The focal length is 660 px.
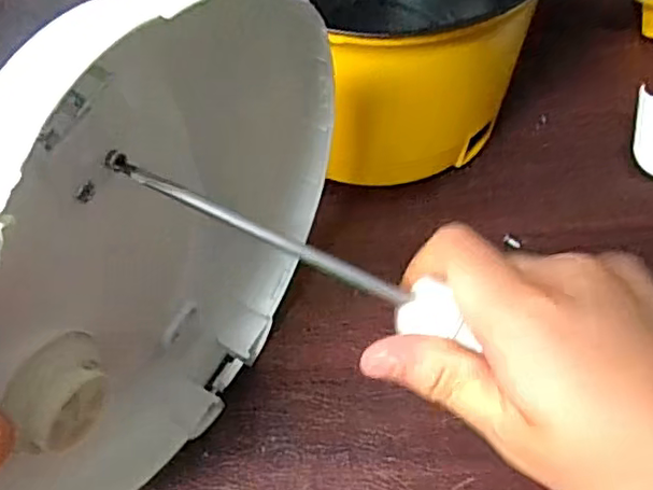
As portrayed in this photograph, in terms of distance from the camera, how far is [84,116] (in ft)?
0.59

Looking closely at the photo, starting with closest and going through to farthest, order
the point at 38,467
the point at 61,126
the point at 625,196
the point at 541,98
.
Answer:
the point at 61,126 < the point at 38,467 < the point at 625,196 < the point at 541,98

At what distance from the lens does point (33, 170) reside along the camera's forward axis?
0.17 meters

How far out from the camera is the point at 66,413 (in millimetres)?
207

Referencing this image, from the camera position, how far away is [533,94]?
1.472 ft

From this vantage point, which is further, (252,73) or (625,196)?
(625,196)

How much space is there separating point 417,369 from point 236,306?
155mm

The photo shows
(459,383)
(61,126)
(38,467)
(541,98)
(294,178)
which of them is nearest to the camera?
(61,126)

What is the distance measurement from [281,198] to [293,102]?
2.03 inches

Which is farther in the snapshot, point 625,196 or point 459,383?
point 625,196

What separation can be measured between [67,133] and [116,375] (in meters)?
0.14

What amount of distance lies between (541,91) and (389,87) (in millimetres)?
165

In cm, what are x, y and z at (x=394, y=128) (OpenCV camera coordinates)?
(3.5, -6.1, 35.7)

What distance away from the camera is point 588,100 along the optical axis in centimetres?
44.9

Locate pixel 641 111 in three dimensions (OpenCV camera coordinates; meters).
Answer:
(0.195, -0.082, 0.430)

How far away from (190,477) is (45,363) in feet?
0.45

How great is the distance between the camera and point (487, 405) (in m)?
0.19

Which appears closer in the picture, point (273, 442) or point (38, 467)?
point (38, 467)

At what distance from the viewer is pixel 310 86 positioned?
27.6cm

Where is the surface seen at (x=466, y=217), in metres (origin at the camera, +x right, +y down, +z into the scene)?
(0.083, -0.016, 0.401)

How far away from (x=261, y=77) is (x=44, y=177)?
0.356ft

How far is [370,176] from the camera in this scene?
0.40 m

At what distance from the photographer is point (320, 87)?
279 millimetres
